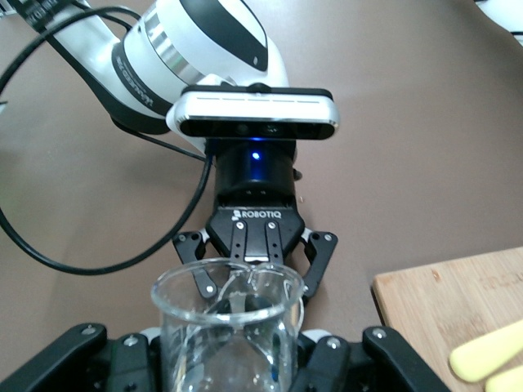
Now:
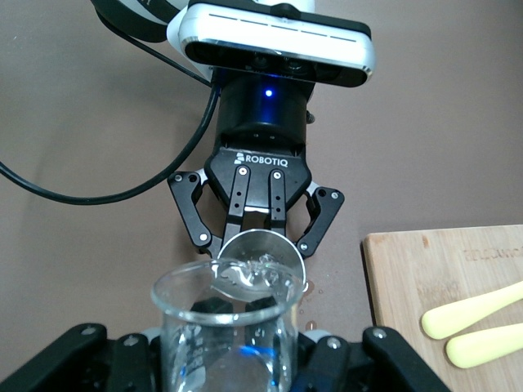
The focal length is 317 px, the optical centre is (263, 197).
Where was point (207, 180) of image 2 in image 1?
[209, 238]
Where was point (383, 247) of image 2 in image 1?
[393, 287]
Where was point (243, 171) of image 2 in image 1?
[241, 225]
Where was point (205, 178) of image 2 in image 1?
[207, 236]
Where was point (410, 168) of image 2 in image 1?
[408, 207]
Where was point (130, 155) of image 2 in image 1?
[142, 234]
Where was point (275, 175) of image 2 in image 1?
[270, 225]
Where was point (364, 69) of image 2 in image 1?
[331, 122]
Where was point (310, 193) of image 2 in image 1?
[306, 239]
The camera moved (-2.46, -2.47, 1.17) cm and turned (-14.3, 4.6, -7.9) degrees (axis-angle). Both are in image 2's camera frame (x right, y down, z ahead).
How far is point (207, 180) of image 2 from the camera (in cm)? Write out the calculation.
Same point in image 1: (209, 238)
Lens distortion: small
Without the rotation = (209, 238) rotated by (14.3, -4.6, 7.9) degrees = (182, 149)
Shift in y = 149 - 180 = -31 px
Pixels from centre = 149 - 197 = -48 px
Depth = (focal length * move down - pixels from centre * move ahead) / shift = (317 * (-2.47) - (-48) * 1.17) / (-31) = (-782.99 - (-56.16)) / (-31) = -726.83 / (-31) = 23.4 cm
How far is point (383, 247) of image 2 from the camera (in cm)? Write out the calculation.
Same point in image 1: (393, 287)
Lens distortion: small
Without the rotation = (393, 287) rotated by (14.3, -4.6, 7.9) degrees = (352, 218)
Shift in x = 352 - 383 = -31 px
Pixels from centre = 352 - 263 = 89 px
Depth = (focal length * move right - pixels from centre * move ahead) / shift = (317 * (-2.46) - 89 * 1.17) / (-31) = (-779.82 - 104.13) / (-31) = -883.95 / (-31) = 28.5 cm
